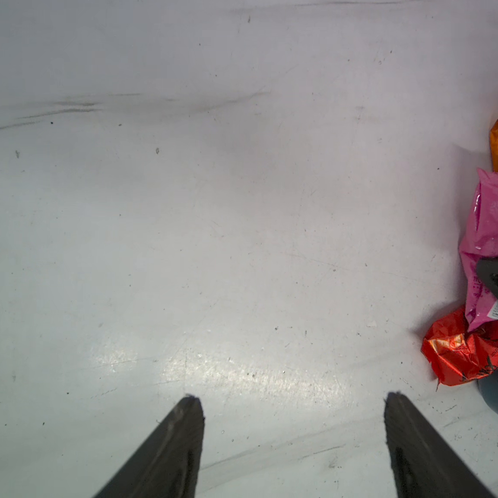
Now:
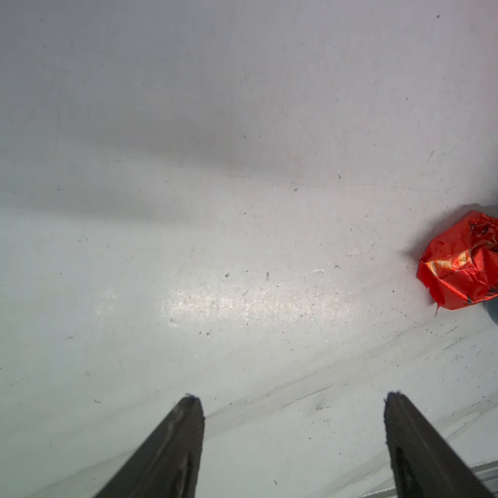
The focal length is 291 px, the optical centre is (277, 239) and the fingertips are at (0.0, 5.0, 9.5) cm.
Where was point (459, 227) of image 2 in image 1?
[455, 315]
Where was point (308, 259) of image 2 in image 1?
[337, 324]
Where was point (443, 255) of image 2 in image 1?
[442, 336]
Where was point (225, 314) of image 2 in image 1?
[269, 360]
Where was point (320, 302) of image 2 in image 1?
[342, 362]
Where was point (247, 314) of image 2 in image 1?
[285, 363]
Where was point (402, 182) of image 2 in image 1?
[411, 274]
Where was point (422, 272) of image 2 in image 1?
[425, 348]
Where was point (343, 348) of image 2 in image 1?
[357, 408]
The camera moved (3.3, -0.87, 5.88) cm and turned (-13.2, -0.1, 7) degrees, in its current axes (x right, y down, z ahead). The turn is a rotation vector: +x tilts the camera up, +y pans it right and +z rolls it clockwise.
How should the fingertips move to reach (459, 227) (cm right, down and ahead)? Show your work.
In image 1: (455, 315)
Lens distortion: small
Corrected for the turn = (455, 315) rotated by (13.2, 0.1, -7) degrees = (455, 225)
Disparity in x = 455 - 459 = -4 px, too small to triangulate
Depth by eye ~ 20.1 cm
Right of the camera = (x - centre x) * depth / focal length = (459 - 277) * 20.1 / 291 = 12.6 cm
Down from the camera = (y - centre y) * depth / focal length = (227 - 239) * 20.1 / 291 = -0.8 cm
Offset = (right, down, depth) - fingertips = (12.6, -0.8, 20.1) - (0.0, 5.0, 9.5) = (12.6, -5.8, 10.6) cm
Between the fingers? no
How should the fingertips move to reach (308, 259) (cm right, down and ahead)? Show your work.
In image 1: (337, 324)
Lens distortion: small
Corrected for the turn = (337, 324) rotated by (13.2, 0.1, -7) degrees = (341, 247)
Disparity in x = 341 - 308 = 33 px
Pixels from centre = 341 - 277 = 64 px
Depth = (focal length * move right - pixels from centre * move ahead) / disparity = (291 * 3.3 - 64 * 5.88) / 33 = (960.3 - 376.32) / 33 = 583.98 / 33 = 17.7 cm
Right of the camera = (x - centre x) * depth / focal length = (308 - 277) * 17.7 / 291 = 1.9 cm
Down from the camera = (y - centre y) * depth / focal length = (259 - 239) * 17.7 / 291 = 1.2 cm
Offset = (right, down, depth) - fingertips = (1.9, 1.2, 17.7) - (0.0, 5.0, 9.5) = (1.9, -3.8, 8.2) cm
Between the fingers? no
